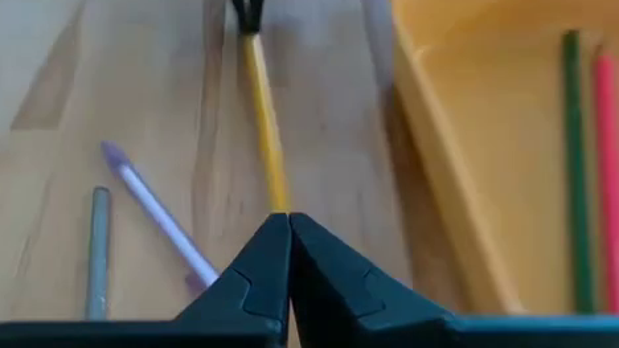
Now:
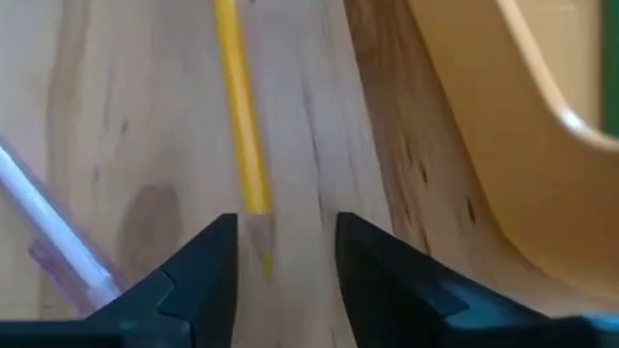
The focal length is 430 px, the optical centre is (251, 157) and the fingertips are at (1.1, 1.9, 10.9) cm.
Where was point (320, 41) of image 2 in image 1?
[369, 157]
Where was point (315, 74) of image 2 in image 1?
[365, 181]
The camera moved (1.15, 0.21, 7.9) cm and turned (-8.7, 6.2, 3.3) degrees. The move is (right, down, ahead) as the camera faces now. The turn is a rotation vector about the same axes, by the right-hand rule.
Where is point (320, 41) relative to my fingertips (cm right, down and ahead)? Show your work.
In image 1: (369, 157)
Lens distortion: small
With the camera's turn undone = (369, 157) rotated by (8.7, -6.2, -3.3) degrees = (319, 87)
Disparity in y = 87 − 41 = 46 px
Pixels from centre = 87 − 157 = -70 px
Depth = (focal length × move down − pixels from centre × move ahead) / disparity = (430 × 0.21 − (-70) × 7.9) / 46 = (90.3 − (-553)) / 46 = 643.3 / 46 = 14.0 cm
Right of the camera = (x − centre x) × depth / focal length = (320 − 251) × 14.0 / 430 = 2.2 cm
Down from the camera = (y − centre y) × depth / focal length = (41 − 157) × 14.0 / 430 = -3.8 cm
Offset = (right, down, depth) − fingertips = (2.2, -3.8, 14.0) − (1.1, 1.9, 10.9) = (1.1, -5.7, 3.1) cm
Between the fingers? no
